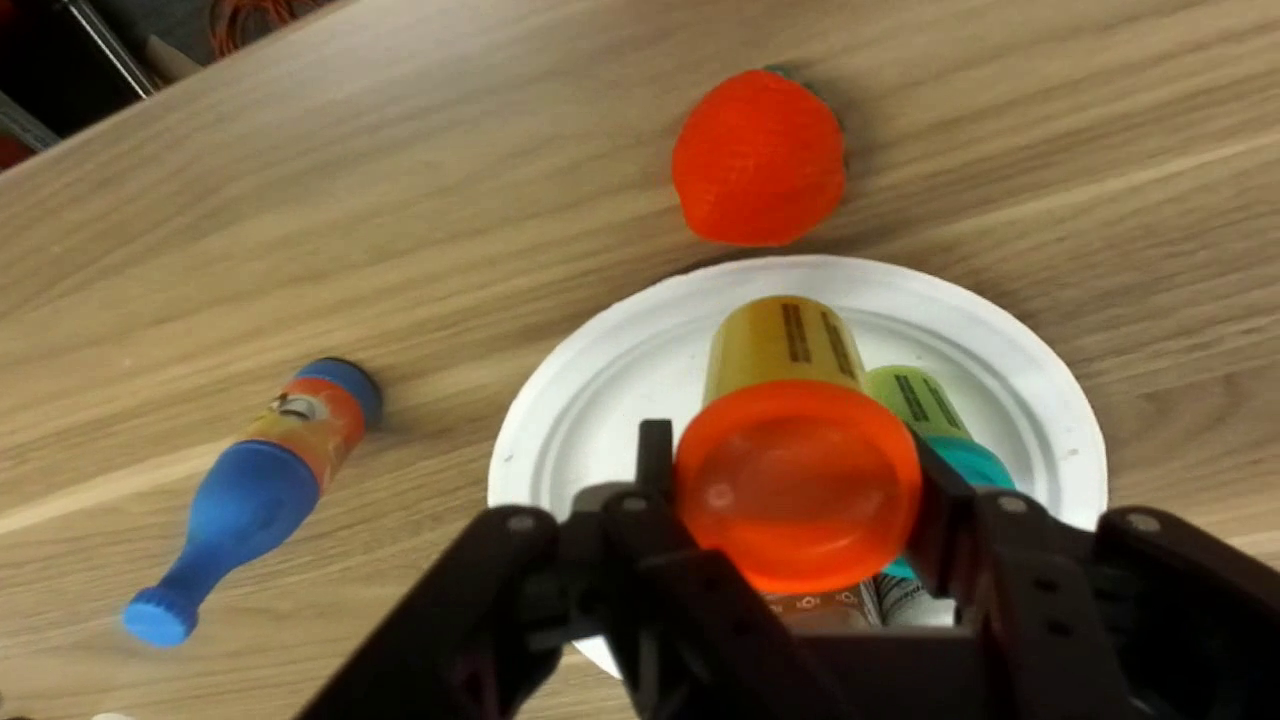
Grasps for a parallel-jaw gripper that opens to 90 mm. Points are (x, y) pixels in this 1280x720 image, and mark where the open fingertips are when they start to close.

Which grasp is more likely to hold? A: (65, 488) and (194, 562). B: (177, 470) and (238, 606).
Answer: B

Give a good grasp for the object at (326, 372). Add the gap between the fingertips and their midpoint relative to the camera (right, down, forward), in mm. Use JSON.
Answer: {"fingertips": [[163, 496], [287, 572]], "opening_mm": 40, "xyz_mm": [-122, 50, 214]}

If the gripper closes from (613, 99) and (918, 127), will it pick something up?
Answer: Yes

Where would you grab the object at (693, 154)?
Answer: [[640, 159], [882, 127]]

